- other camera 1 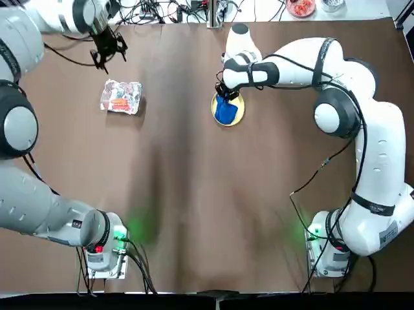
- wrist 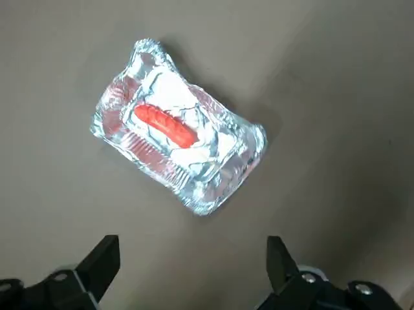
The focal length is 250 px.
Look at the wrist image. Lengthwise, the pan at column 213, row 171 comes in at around 9 inches.
